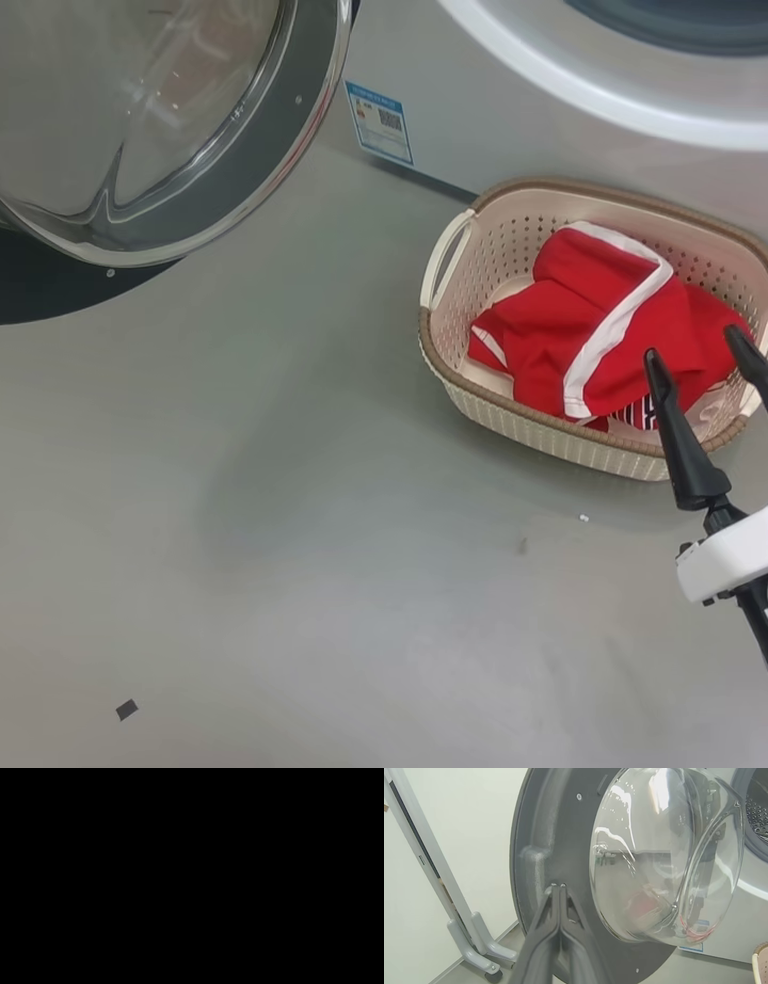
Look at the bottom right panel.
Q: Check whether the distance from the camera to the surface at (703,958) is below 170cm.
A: Yes.
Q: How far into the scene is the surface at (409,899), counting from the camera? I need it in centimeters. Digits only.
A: 59.4
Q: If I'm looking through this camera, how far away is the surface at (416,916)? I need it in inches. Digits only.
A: 24.5
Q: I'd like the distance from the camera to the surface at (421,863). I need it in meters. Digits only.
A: 0.580
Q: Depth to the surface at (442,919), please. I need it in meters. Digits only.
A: 0.696
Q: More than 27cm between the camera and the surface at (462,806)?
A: Yes.
